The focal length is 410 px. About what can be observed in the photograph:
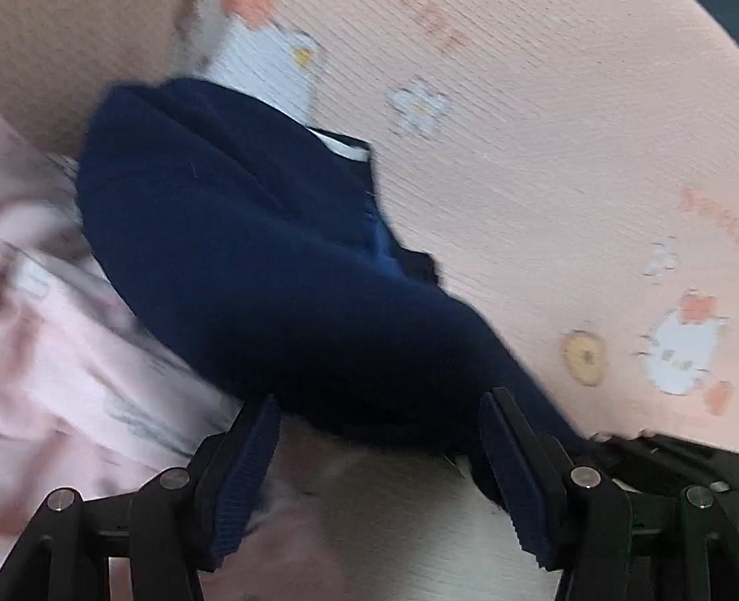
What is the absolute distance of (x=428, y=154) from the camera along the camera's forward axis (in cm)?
35.1

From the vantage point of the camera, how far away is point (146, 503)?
0.063m

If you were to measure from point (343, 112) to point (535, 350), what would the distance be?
29.8 cm

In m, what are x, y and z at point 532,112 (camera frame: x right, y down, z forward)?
(0.145, -0.167, 0.321)

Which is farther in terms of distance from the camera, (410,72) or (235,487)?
(410,72)

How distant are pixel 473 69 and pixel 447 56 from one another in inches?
0.96

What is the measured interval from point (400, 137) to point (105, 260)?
28.6 cm

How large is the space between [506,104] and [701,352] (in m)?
0.450

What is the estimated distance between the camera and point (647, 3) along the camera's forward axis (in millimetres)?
239

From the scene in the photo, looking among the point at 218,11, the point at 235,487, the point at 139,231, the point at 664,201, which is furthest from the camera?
the point at 664,201

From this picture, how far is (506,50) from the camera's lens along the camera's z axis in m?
0.291

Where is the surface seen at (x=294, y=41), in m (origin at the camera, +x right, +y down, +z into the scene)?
(-0.064, -0.217, 0.295)

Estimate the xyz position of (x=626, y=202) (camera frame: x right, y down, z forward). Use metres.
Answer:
(0.262, -0.098, 0.356)

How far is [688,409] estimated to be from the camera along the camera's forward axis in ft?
1.523

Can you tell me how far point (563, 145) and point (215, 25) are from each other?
1.071ft

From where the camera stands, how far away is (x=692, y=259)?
0.381 meters

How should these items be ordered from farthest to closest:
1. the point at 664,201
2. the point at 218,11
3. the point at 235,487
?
the point at 664,201
the point at 218,11
the point at 235,487

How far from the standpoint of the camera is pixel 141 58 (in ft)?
0.695

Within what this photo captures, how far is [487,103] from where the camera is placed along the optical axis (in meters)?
0.322

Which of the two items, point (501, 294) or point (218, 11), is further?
point (501, 294)

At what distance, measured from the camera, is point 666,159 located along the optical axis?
32.5cm

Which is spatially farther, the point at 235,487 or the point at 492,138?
the point at 492,138

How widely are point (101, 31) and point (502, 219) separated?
1.190 feet
